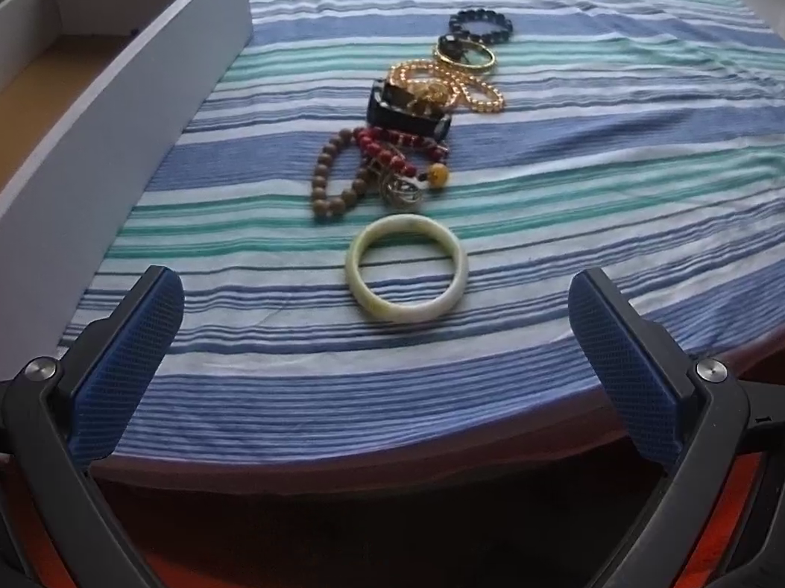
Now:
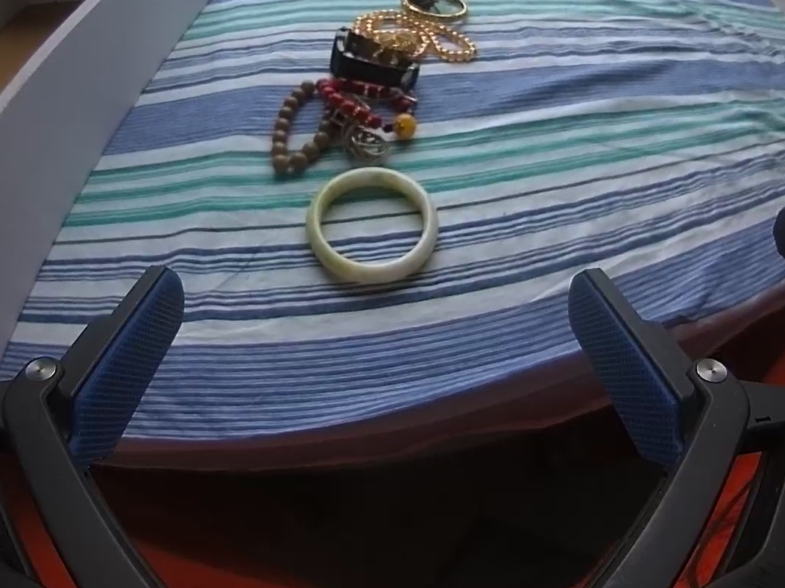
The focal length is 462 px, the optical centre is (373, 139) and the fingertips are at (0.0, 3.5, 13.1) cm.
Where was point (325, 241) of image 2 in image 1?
[363, 282]
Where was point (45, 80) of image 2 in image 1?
[94, 119]
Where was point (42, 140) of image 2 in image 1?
[89, 175]
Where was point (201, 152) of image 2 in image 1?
[243, 194]
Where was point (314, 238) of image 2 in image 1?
[352, 280]
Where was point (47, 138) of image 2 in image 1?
[93, 174]
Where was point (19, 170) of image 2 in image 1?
[66, 203]
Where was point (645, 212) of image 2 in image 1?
[661, 257]
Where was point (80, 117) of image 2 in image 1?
[124, 153]
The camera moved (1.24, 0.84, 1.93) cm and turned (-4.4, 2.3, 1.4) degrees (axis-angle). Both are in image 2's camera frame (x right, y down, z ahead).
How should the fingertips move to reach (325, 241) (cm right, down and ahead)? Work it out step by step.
In image 1: (363, 282)
Lens distortion: small
Without the rotation = (363, 282) rotated by (4.4, -2.3, -1.4) degrees = (348, 245)
Parallax in x = 348 - 325 = 23 px
Pixels from centre = 348 - 373 = -25 px
Depth = (focal length × move right - pixels from centre × move ahead) / parallax = (462 × 1.24 - (-25) × 1.93) / 23 = (572.88 - (-48.25)) / 23 = 621.13 / 23 = 27.0 cm
Right of the camera = (x - centre x) × depth / focal length = (325 - 373) × 27.0 / 462 = -2.8 cm
Down from the camera = (y - centre y) × depth / focal length = (241 - 139) × 27.0 / 462 = 6.0 cm
Offset = (right, down, depth) - fingertips = (-2.8, 6.0, 27.0) - (0.0, 3.5, 13.1) = (-2.8, 2.5, 13.9) cm
Between the fingers? no
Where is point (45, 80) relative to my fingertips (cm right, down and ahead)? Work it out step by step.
In image 1: (94, 119)
Lens distortion: too large to triangulate
Depth by eye ≈ 24.2 cm
Right of the camera ≈ -21.3 cm
Down from the camera ≈ -3.8 cm
Offset = (right, down, depth) - fingertips = (-21.3, -3.8, 24.2) - (0.0, 3.5, 13.1) = (-21.3, -7.3, 11.1) cm
Between the fingers? no
